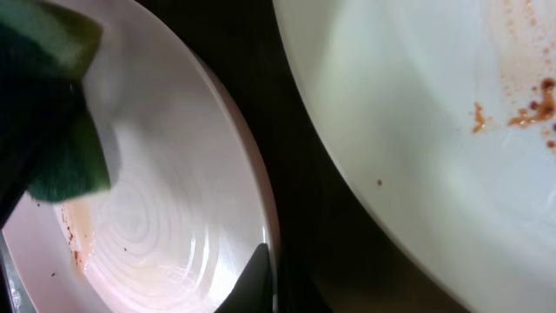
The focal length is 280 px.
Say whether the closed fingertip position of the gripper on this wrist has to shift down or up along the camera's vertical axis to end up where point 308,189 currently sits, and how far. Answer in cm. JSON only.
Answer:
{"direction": "up", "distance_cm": 2.4}

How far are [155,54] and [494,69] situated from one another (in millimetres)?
111

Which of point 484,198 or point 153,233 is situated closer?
point 484,198

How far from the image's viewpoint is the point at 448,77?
2.49 inches

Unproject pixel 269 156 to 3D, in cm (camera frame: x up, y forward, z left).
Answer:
(0.0, 9.8, 0.2)

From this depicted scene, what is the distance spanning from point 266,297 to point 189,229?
66 millimetres

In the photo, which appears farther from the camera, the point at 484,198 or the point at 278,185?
the point at 278,185

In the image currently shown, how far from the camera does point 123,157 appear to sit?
13.7cm

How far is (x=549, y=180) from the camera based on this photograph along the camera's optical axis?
60 millimetres

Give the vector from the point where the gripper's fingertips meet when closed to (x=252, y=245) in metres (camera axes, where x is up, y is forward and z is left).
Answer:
(0.001, 0.010, 0.008)

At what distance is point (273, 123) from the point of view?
0.096 meters

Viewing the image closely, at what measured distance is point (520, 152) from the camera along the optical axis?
62 millimetres

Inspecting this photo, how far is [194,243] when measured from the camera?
0.401 feet

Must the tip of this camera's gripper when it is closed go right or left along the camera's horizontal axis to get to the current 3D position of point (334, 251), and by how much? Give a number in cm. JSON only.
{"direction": "right", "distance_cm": 2.0}

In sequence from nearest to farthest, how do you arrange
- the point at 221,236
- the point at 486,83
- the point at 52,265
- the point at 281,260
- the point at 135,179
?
the point at 486,83, the point at 281,260, the point at 221,236, the point at 135,179, the point at 52,265

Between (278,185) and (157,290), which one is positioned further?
(157,290)

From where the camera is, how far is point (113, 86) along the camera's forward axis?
130 millimetres

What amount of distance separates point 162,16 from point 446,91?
0.105 meters

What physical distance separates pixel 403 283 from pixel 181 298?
101mm

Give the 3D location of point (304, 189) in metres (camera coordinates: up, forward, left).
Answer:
(-0.011, 0.093, -0.010)

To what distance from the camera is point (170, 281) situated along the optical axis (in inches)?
5.32

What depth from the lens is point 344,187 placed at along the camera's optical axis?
0.289 feet

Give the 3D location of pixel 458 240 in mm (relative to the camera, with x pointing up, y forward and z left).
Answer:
(-19, 64, -42)

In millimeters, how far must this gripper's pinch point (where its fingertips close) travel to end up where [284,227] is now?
11

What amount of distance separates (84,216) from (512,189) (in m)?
0.194

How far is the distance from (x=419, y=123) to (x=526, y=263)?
0.037 metres

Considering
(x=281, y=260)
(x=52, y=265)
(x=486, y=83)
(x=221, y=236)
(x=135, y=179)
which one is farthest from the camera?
(x=52, y=265)
